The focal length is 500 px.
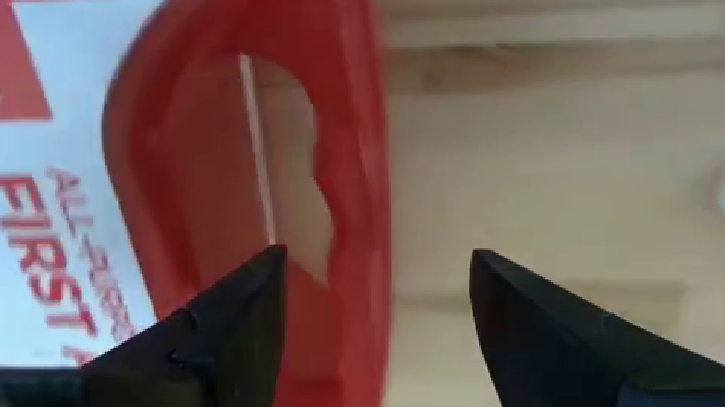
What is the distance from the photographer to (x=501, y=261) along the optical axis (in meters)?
0.10

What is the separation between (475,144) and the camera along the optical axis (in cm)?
17.7

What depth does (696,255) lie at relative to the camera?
198mm

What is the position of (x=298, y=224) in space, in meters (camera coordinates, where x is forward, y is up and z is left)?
(0.199, -0.008, 0.026)

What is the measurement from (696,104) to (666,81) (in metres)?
0.01

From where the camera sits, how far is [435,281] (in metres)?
0.21

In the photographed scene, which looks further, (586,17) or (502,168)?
(502,168)

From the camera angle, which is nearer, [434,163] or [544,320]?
[544,320]

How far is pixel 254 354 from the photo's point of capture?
79 mm

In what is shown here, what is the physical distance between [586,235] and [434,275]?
0.06 meters

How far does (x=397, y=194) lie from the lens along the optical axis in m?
0.19

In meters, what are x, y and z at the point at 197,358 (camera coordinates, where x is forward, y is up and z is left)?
(0.061, -0.019, 0.021)

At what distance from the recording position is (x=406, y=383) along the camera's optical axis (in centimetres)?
25.1

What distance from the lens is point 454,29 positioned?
156mm

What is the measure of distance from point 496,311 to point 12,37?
0.336 feet

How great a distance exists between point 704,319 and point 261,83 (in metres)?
0.21

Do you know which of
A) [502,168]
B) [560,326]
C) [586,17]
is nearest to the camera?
[560,326]

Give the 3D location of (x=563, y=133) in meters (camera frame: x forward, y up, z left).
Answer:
(0.173, 0.024, -0.069)

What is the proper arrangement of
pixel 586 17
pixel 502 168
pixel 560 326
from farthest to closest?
pixel 502 168, pixel 586 17, pixel 560 326

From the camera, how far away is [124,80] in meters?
0.09

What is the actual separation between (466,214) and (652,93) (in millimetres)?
74

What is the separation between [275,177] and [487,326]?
11.3 cm

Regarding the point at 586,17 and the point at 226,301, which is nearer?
the point at 226,301
